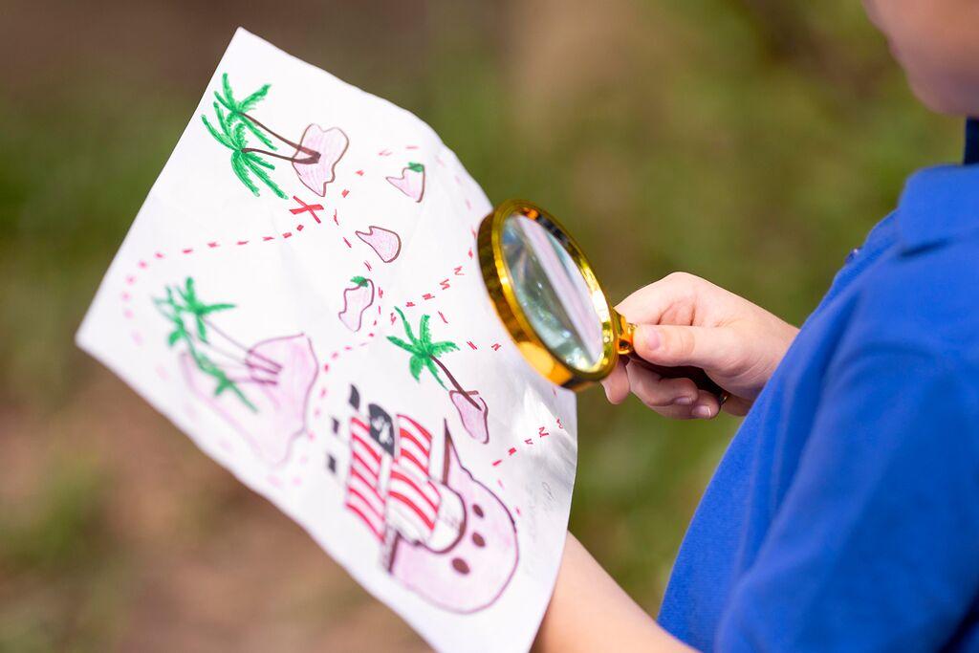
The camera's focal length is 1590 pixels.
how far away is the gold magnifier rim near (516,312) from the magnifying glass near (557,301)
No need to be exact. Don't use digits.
fifty-seven millimetres
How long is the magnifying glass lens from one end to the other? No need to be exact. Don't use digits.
eighty-five millimetres
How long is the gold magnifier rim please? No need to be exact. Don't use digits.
ninety-three millimetres
